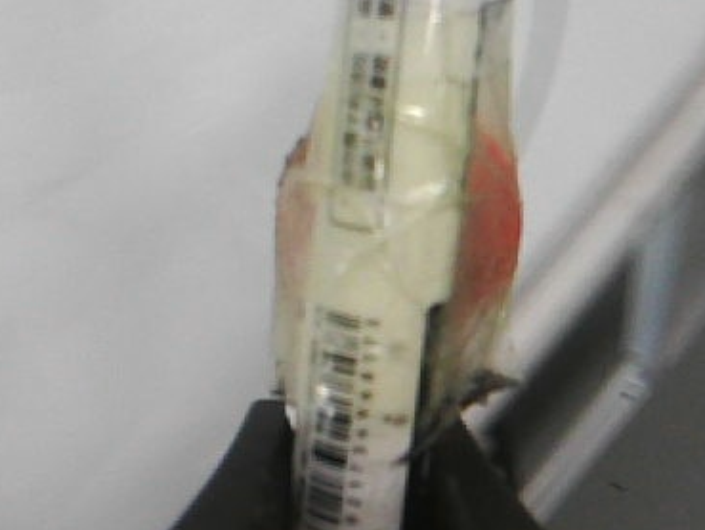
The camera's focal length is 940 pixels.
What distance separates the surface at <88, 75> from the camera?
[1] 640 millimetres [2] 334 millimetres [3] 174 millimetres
3
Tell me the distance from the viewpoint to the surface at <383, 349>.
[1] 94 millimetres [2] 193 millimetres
1
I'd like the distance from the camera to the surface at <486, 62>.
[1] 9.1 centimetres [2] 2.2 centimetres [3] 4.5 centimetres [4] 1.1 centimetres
1
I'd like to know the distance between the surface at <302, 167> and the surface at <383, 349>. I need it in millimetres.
21 millimetres
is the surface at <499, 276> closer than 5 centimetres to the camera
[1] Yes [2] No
2
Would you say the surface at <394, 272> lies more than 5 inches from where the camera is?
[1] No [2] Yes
1
